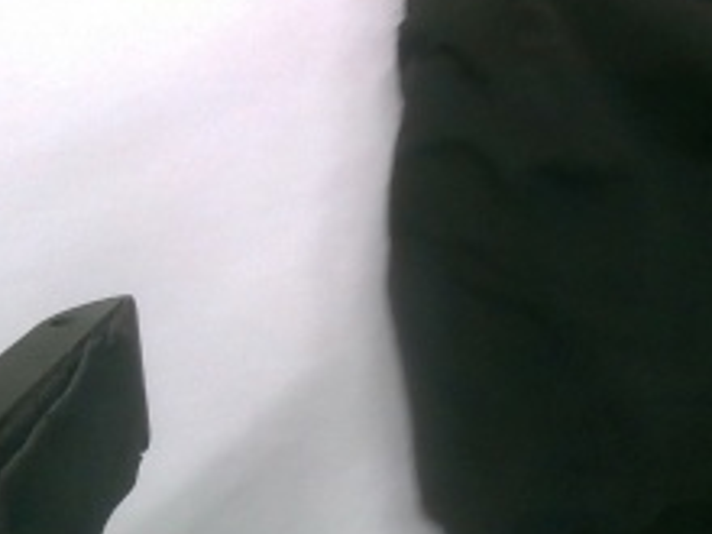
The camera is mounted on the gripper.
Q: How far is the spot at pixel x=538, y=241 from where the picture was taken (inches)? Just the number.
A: 6.7
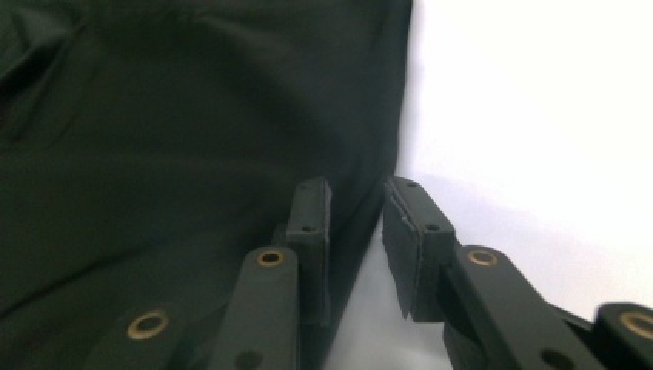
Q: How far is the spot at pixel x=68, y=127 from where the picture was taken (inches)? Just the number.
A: 7.0
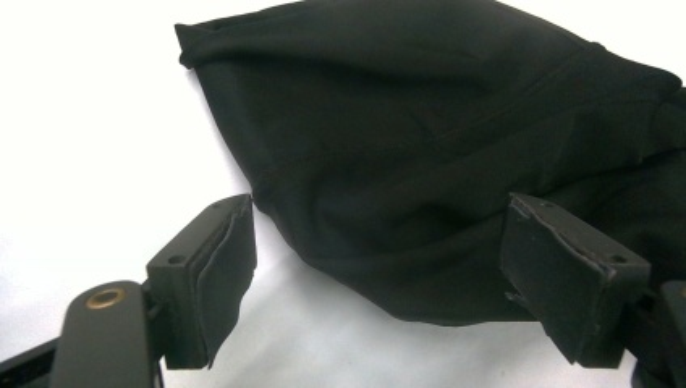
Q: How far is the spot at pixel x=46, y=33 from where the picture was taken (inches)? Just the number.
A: 7.0
